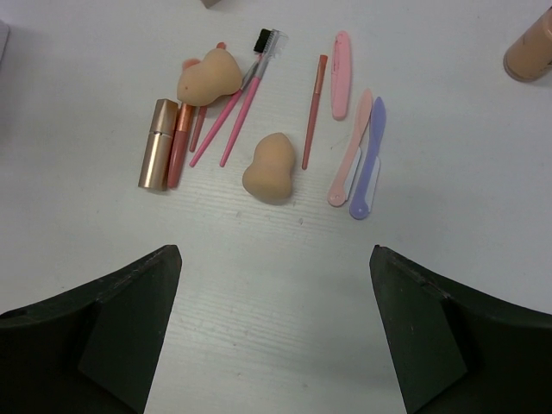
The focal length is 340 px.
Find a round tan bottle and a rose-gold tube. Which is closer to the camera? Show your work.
Round tan bottle: pixel (528, 59), depth ≈ 25.9 cm
Rose-gold tube: pixel (161, 129), depth ≈ 29.0 cm
Comparison: 25.9 < 29.0
Answer: round tan bottle
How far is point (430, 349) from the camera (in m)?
0.09
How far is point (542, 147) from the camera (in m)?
0.27
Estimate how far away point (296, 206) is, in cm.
28.4
